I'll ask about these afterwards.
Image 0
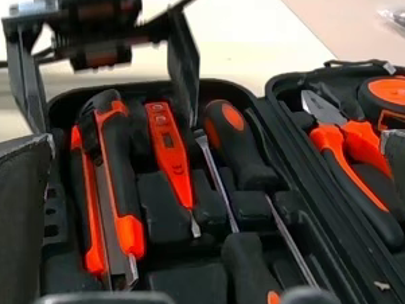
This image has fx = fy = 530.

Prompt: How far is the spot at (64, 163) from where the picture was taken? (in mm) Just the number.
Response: 297

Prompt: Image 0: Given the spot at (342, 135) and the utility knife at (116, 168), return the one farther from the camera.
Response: spot at (342, 135)

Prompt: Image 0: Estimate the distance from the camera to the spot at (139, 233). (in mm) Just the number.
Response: 249

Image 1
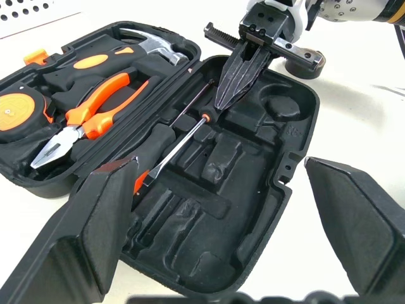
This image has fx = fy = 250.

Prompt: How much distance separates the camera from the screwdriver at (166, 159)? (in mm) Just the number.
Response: 210

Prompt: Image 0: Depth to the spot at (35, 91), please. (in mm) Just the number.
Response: 270

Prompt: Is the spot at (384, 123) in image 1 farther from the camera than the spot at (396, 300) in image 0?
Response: yes

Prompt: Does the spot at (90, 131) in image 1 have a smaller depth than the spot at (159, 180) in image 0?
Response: yes

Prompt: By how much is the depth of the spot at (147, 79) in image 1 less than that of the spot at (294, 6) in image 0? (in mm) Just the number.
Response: 328

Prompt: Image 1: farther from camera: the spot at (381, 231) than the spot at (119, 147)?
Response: no

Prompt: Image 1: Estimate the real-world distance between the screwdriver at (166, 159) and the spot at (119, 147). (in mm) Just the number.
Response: 41

